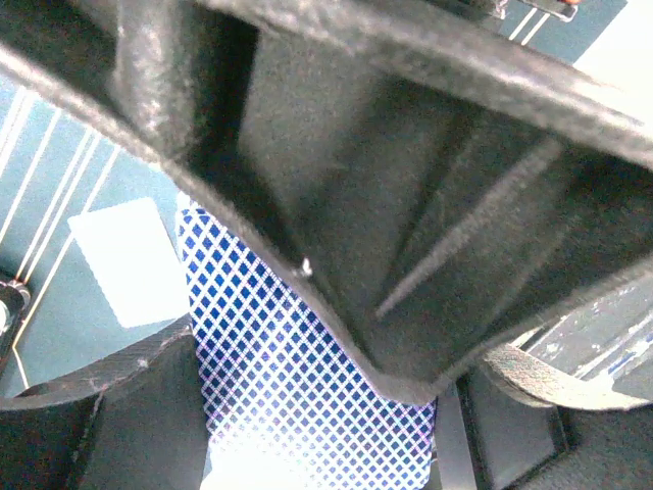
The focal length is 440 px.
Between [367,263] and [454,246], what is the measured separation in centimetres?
1.4

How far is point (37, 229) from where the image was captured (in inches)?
12.26

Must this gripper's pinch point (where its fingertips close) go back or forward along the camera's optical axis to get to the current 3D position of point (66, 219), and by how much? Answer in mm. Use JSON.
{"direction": "forward", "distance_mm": 158}

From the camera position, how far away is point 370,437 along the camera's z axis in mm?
122

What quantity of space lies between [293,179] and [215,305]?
0.06 meters

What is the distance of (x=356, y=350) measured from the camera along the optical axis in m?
0.08

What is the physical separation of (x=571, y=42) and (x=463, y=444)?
0.24m

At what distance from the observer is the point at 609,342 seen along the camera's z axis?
1.015 ft

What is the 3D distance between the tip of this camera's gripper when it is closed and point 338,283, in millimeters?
78

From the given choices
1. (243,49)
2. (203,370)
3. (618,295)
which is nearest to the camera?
(243,49)

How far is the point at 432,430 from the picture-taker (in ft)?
0.40

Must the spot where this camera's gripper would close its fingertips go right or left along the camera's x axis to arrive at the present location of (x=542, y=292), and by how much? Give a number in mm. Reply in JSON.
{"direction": "right", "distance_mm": 28}

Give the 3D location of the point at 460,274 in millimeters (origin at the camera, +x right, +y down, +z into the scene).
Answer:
(20, 4, 64)

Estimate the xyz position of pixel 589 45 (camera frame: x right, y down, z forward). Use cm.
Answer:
(14.7, -11.2, 23.9)

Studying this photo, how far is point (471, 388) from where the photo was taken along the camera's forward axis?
0.09 meters

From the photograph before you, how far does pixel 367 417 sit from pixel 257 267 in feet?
0.17

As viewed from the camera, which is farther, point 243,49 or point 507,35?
point 507,35

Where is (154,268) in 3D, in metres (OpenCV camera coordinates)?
(-0.121, 0.017, 0.316)

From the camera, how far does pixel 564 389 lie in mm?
71

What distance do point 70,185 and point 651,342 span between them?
0.42 metres

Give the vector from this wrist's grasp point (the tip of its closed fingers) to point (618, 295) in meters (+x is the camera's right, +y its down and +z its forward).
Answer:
(0.204, 0.015, 0.148)

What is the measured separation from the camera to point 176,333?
0.11 m

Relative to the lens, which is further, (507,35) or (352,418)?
(507,35)

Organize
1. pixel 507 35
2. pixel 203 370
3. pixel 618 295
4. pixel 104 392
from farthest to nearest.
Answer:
pixel 618 295 > pixel 507 35 > pixel 203 370 > pixel 104 392

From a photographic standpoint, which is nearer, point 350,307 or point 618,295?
point 350,307

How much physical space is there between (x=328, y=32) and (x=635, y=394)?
393 mm

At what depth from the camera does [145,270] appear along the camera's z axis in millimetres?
317
